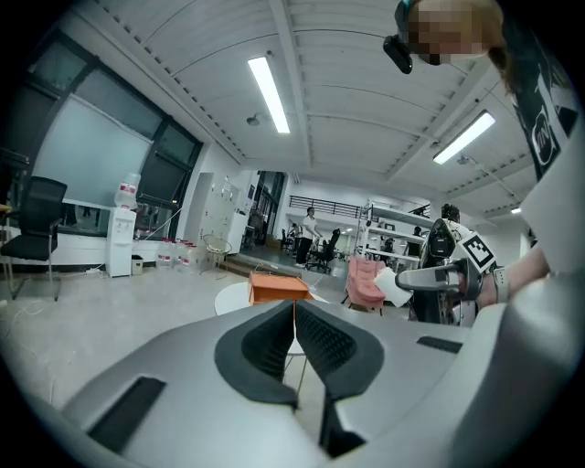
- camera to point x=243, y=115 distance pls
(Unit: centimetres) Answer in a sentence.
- The camera is 198 cm from point x=243, y=115.
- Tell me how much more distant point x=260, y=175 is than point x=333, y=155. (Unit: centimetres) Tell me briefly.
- Around 209 cm deeper.
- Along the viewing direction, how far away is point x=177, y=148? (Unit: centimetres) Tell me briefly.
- 201 cm, roughly.
